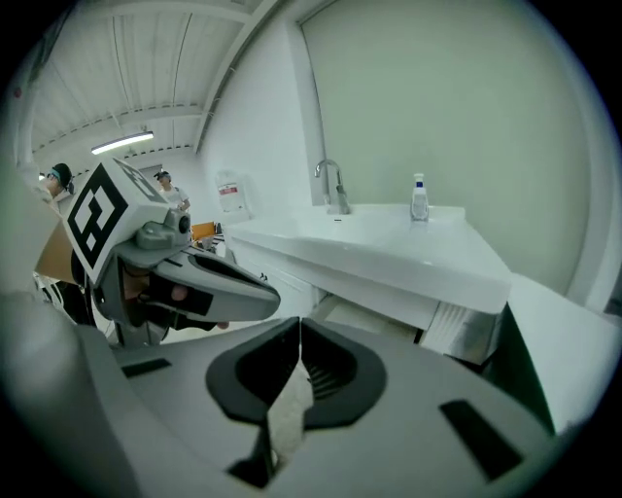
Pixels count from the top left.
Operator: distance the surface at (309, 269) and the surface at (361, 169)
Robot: 675 millimetres
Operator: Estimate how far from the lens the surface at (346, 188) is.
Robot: 834 millimetres
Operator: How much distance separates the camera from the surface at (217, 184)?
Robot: 1371 millimetres
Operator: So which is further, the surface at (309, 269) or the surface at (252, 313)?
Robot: The surface at (309, 269)
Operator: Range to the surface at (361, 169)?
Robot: 729 millimetres
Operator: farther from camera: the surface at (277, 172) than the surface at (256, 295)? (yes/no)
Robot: Yes
